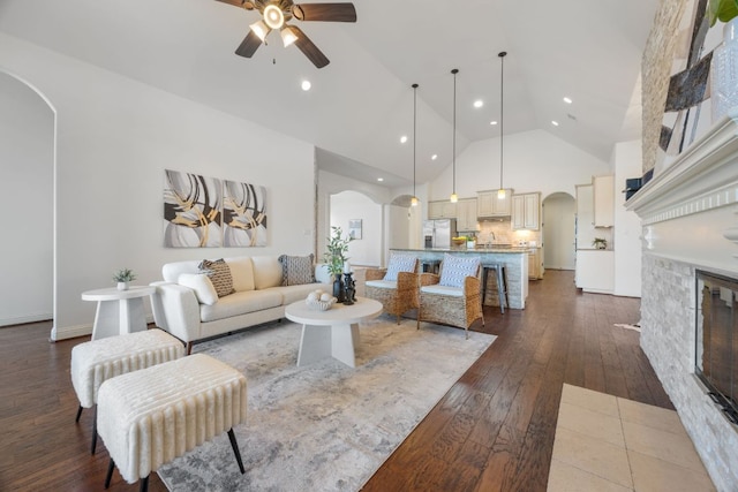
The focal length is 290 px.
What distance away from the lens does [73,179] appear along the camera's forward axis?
3113mm

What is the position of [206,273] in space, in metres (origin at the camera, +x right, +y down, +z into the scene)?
(-1.76, 0.30, 3.11)

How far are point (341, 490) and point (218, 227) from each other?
13.0 ft

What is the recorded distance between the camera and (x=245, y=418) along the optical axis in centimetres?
134

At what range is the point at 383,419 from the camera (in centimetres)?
173

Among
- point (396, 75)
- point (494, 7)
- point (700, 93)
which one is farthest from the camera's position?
point (396, 75)

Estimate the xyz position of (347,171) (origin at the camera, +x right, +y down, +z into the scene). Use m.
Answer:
(-0.56, -1.96, 7.48)

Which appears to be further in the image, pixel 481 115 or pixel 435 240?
pixel 435 240

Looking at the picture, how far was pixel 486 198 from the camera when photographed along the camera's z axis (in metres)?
8.12

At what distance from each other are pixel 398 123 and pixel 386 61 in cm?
171

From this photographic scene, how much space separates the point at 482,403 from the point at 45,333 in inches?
182

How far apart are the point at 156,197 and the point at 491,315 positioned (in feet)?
15.9

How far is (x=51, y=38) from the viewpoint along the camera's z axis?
2.89m

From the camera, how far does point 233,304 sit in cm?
303

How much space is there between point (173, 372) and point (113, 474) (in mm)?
565

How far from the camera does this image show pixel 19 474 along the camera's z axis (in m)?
1.33

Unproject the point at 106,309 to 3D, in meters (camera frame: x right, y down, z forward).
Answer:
(-2.60, 0.63, 2.83)

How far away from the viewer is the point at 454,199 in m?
5.79

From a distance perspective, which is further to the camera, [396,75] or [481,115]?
[481,115]

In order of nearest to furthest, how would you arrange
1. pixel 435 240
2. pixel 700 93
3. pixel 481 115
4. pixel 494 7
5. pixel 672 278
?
pixel 700 93
pixel 672 278
pixel 494 7
pixel 481 115
pixel 435 240

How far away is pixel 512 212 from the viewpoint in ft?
25.6

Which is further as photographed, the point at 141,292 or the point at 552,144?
the point at 552,144

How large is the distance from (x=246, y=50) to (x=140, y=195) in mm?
2219
